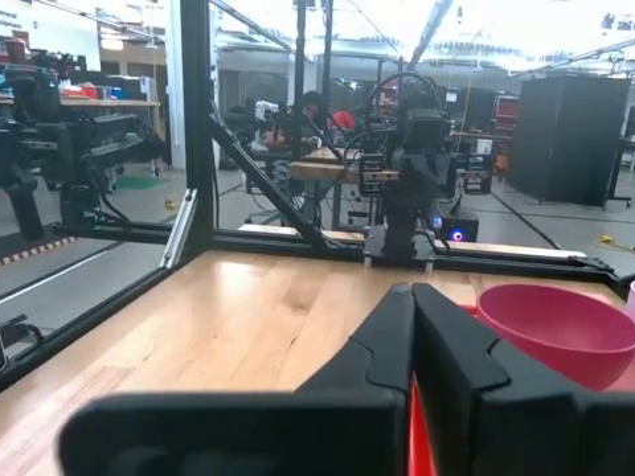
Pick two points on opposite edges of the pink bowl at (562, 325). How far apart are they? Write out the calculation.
Physical span ~ 15.0 cm
Edge pixels: (492, 287), (628, 363)
Apparent span = sqrt((628 - 492)**2 + (363 - 287)**2) = 156 px
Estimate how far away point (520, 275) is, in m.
0.760
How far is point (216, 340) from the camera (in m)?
0.481
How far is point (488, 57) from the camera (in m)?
5.001
